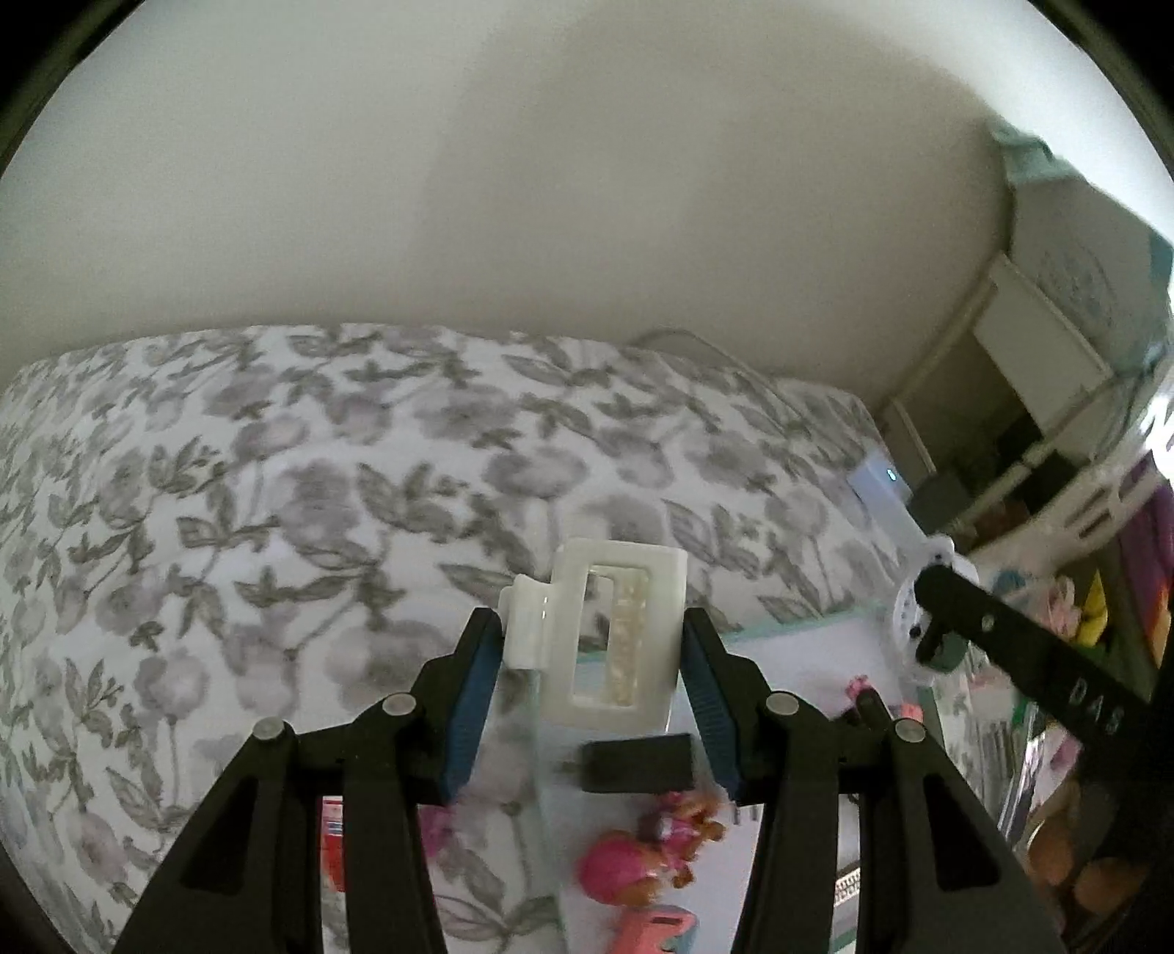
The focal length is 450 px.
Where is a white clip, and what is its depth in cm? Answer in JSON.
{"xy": [646, 574], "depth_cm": 11.8}
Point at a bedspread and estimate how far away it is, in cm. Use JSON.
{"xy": [246, 525], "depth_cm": 24.1}
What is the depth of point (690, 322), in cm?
43.1
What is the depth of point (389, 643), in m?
0.229
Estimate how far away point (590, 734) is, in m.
0.224
